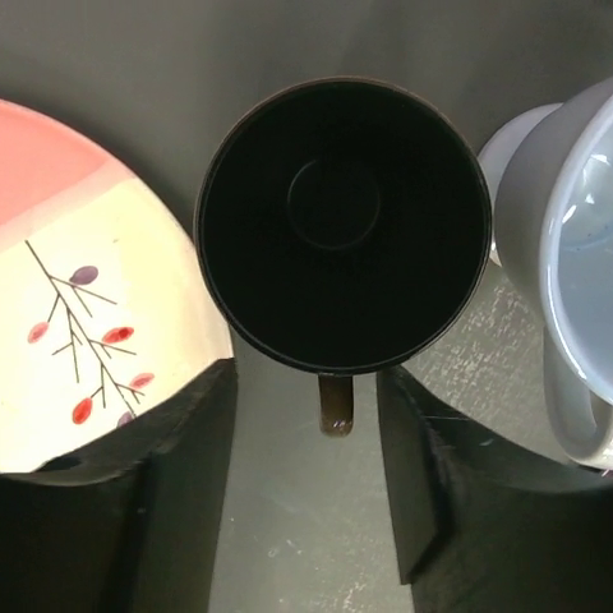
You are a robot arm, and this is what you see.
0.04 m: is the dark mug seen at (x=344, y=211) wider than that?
Yes
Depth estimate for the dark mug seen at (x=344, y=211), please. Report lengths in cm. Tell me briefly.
The z-distance from the camera to the dark mug seen at (x=344, y=211) is 18.0 cm.
